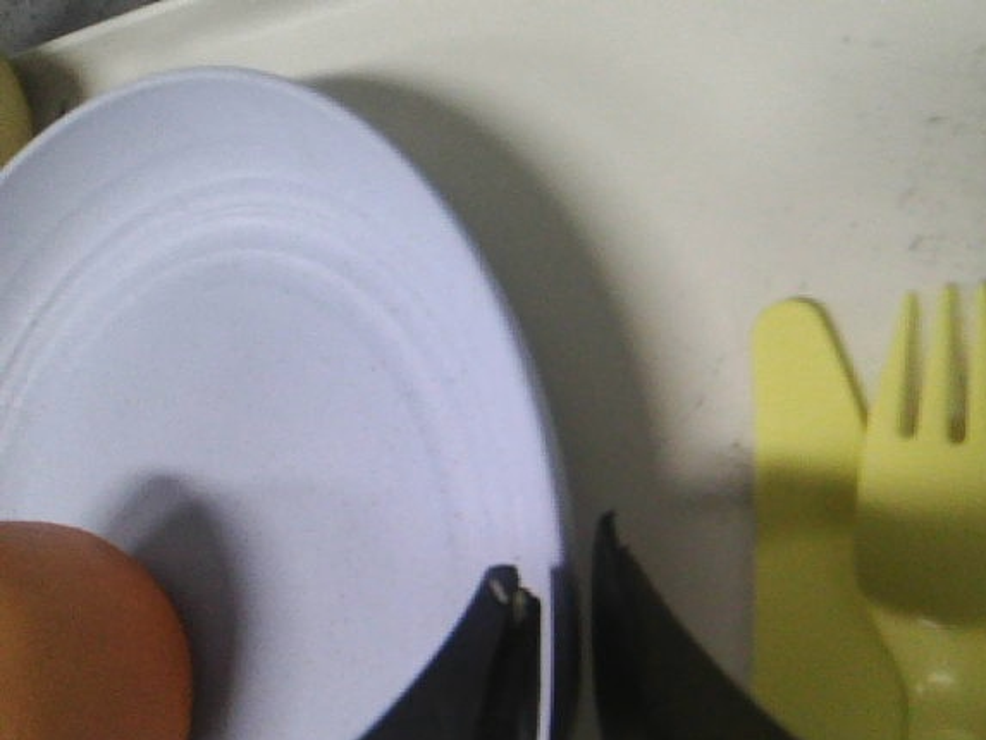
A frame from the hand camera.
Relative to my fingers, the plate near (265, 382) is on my left.
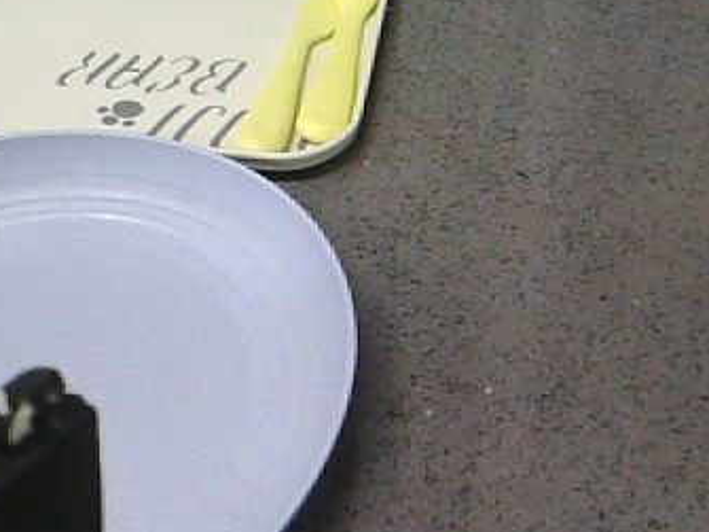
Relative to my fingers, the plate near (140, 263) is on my left.
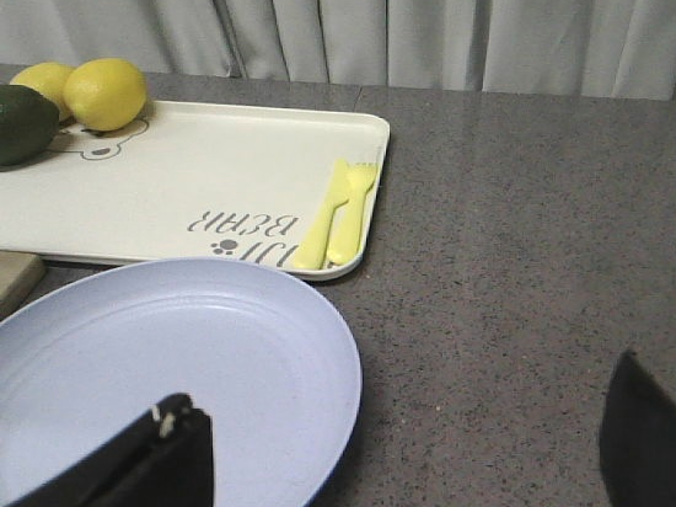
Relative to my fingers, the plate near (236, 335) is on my left.
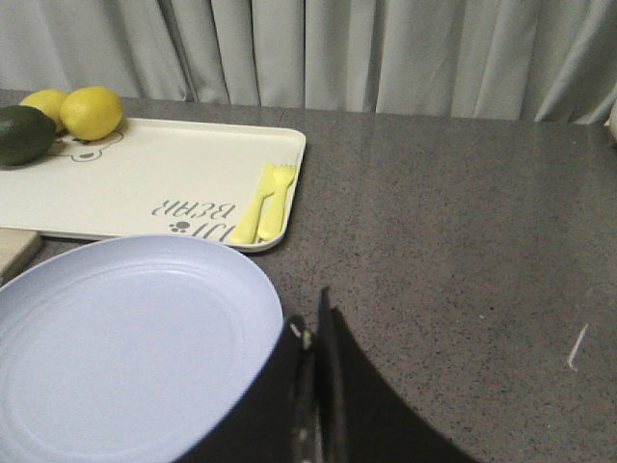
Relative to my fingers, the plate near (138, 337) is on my left.
